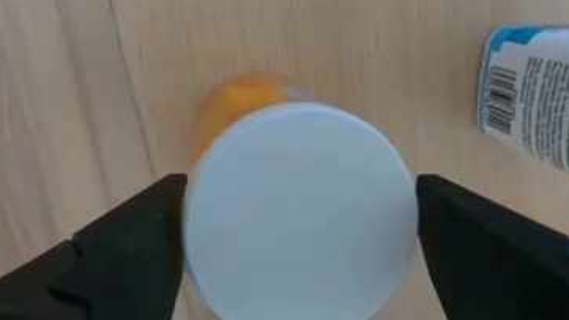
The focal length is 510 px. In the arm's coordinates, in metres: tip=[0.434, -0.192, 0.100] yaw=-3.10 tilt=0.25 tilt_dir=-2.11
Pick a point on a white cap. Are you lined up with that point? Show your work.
White cap: pixel (300, 205)
Spot straight below the gripper: (309, 194)
Offset right in the picture ≈ -0.006 m
Offset up in the picture ≈ 0.005 m, after correcting for the viewing angle (in raw pixels, the point is below the landing spot)
Picture right, in the arm's axes = (cos(yaw), sin(yaw)) = (cos(-3.10), sin(-3.10)) = (-0.999, -0.042)
Picture up, in the arm's axes = (-sin(yaw), cos(yaw)) = (0.042, -0.999)
Move = offset right × picture right + offset up × picture up = -0.006 × (-0.999, -0.042) + 0.005 × (0.042, -0.999) = (0.006, -0.005) m
Target = tip + move = (0.434, -0.192) + (0.006, -0.005) = (0.440, -0.197) m
Length of the move = √(0.006² + (-0.005)²) = 0.008 m
Lined up (within 0.02 m)? 0.008 < 0.02, so yes
